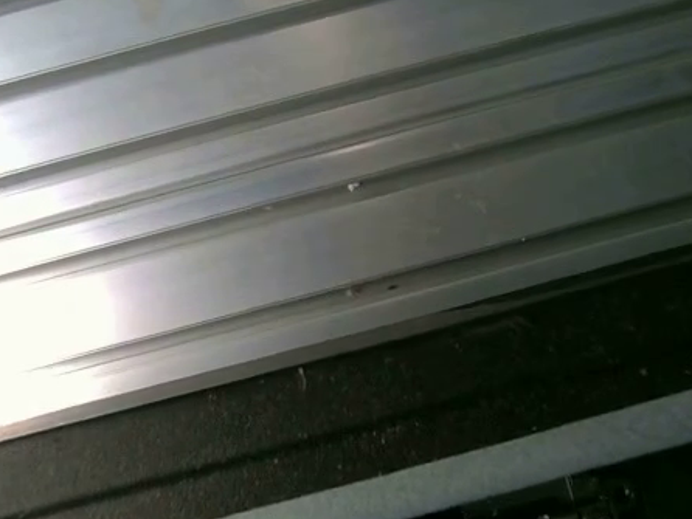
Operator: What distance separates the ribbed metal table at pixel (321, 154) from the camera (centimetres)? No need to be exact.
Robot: approximately 25 cm
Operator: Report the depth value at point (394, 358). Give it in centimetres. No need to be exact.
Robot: approximately 7 cm
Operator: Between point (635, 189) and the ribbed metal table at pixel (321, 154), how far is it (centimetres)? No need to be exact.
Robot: approximately 13 cm
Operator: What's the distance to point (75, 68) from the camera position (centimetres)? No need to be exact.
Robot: approximately 26 cm
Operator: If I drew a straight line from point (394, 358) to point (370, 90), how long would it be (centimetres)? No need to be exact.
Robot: approximately 20 cm
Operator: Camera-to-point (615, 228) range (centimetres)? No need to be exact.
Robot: approximately 24 cm
